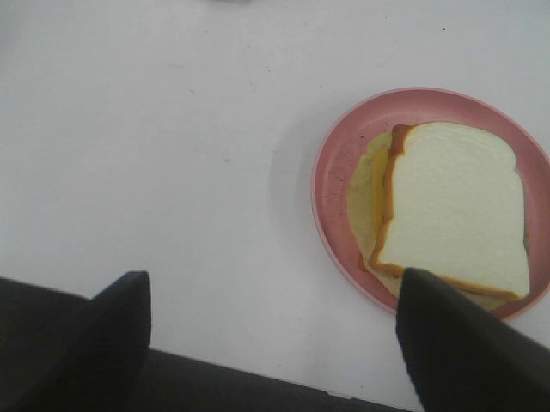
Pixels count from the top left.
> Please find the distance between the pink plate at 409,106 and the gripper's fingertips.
12.7 in
